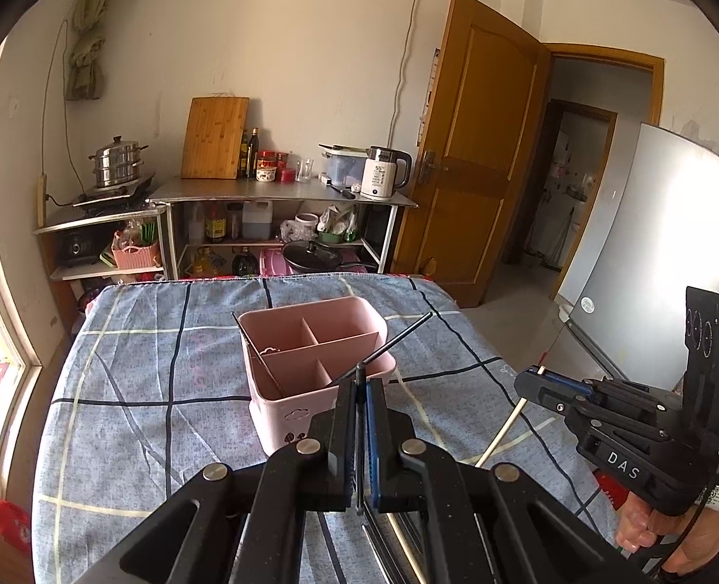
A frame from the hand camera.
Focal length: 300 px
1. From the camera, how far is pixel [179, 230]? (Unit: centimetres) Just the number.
119.7
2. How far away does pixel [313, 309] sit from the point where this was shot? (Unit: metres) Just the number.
0.332
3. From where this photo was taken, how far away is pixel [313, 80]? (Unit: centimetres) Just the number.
128.9
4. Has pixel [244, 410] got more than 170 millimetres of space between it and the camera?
Yep
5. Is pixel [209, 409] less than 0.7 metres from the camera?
Yep
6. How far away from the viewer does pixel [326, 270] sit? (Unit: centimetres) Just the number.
138.5
